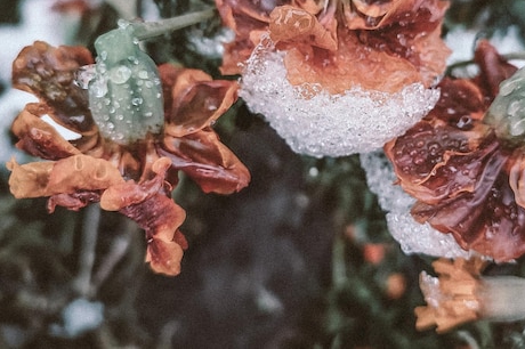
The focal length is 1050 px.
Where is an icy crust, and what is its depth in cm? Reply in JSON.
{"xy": [326, 110], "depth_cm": 16.6}
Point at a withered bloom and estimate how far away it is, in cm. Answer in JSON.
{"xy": [524, 153], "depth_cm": 16.5}
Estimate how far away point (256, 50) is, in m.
0.16
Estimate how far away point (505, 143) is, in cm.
16.5
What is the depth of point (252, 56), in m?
0.16
